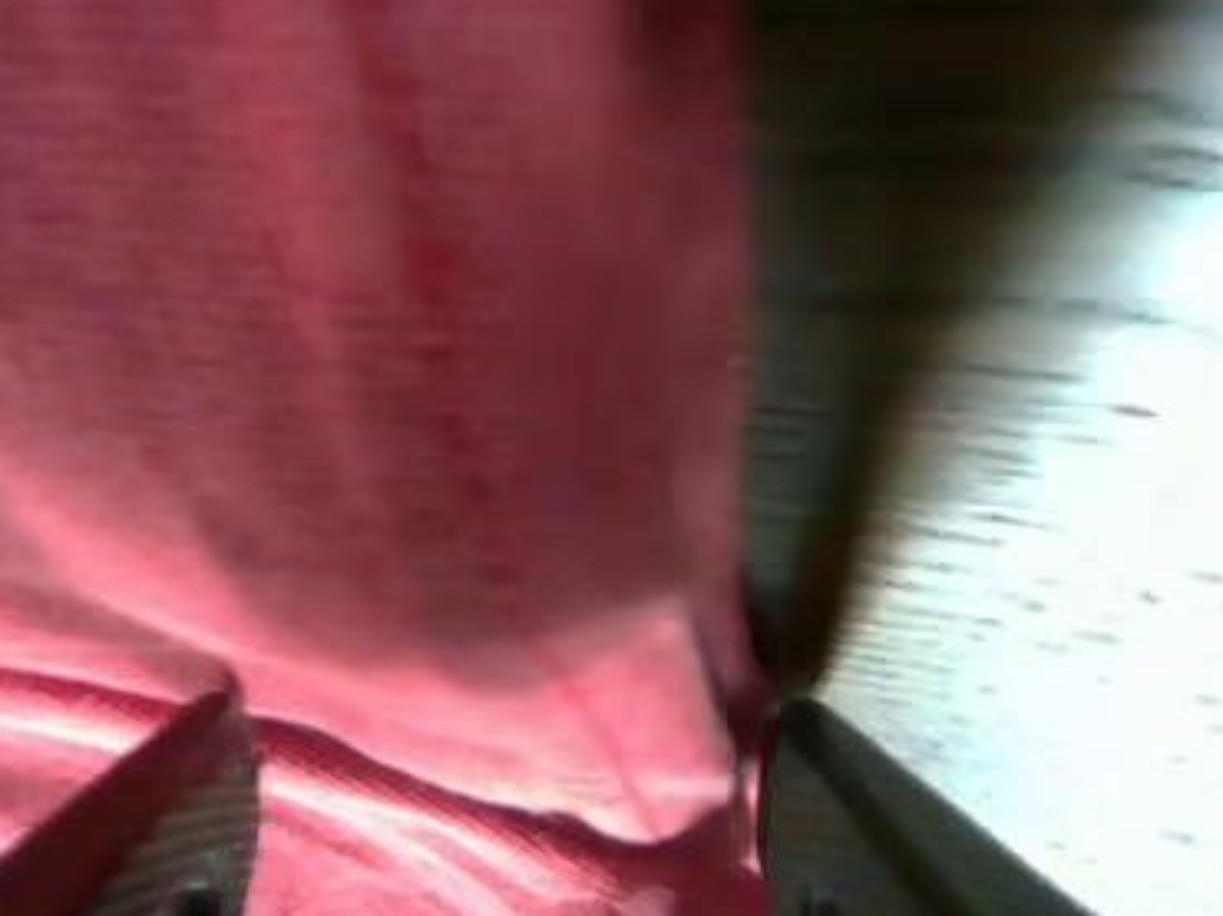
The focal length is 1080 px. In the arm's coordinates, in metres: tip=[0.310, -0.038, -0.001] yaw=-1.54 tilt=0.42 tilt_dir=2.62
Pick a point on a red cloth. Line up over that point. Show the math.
Red cloth: pixel (100, 203)
Where the gripper would land: (505, 746)
Gap right in the image ≈ -0.022 m
Gap up in the image ≈ 0.056 m
Image right, in the arm's axes = (cos(yaw), sin(yaw)) = (cos(-1.54), sin(-1.54)) = (0.031, -1.000)
Image up, in the arm's axes = (-sin(yaw), cos(yaw)) = (1.000, 0.031)
Move = gap right × image right + gap up × image up = -0.022 × (0.031, -1.000) + 0.056 × (1.000, 0.031) = (0.055, 0.024) m
New position = tip + move = (0.310, -0.038) + (0.055, 0.024) = (0.365, -0.014) m
Length of the move = √(0.055² + 0.024²) = 0.060 m
Already lined up (within 0.02 m)? 0.060 ≥ 0.02, so no
